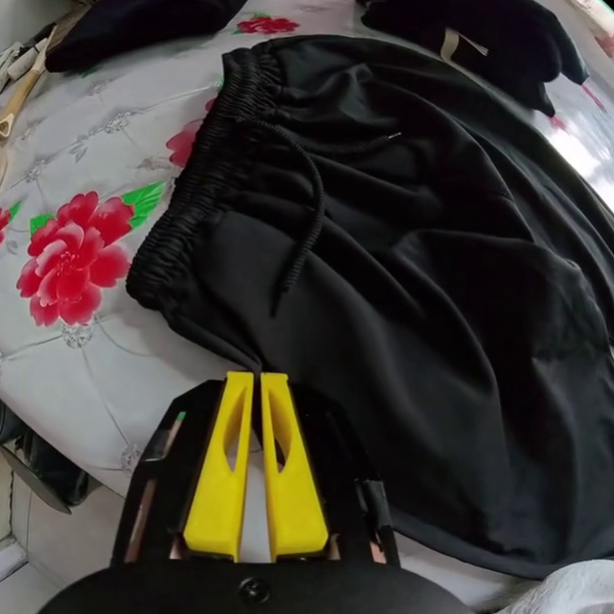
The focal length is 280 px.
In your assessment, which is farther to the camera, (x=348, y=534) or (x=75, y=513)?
(x=75, y=513)

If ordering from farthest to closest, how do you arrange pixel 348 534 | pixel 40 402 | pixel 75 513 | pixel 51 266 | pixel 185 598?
pixel 75 513
pixel 51 266
pixel 40 402
pixel 348 534
pixel 185 598

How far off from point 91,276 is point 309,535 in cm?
22.9

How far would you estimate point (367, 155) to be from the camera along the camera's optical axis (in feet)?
0.67

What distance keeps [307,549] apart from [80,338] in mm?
210

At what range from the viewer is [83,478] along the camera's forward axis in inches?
19.76

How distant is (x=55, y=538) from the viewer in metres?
0.68

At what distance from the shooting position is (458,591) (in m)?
0.14

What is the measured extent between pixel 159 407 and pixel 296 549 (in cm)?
14.6

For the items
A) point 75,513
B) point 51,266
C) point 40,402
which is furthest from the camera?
point 75,513

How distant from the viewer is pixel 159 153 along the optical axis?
21.5 cm

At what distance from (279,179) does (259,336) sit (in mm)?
112

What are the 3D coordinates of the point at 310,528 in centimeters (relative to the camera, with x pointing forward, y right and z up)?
(5.4, 0.3, -5.3)

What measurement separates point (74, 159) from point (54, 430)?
0.886 feet

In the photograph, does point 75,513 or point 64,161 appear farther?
point 75,513

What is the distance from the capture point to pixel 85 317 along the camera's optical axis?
171 mm

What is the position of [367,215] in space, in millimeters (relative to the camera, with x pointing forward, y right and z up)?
(204, 45, 68)

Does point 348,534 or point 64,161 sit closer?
point 348,534

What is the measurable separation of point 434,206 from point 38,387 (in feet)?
1.11

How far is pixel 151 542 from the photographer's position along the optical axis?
4.2cm

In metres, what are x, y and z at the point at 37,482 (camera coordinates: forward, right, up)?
(0.371, -0.650, -0.388)

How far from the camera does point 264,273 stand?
178mm

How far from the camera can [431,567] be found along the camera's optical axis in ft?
0.48
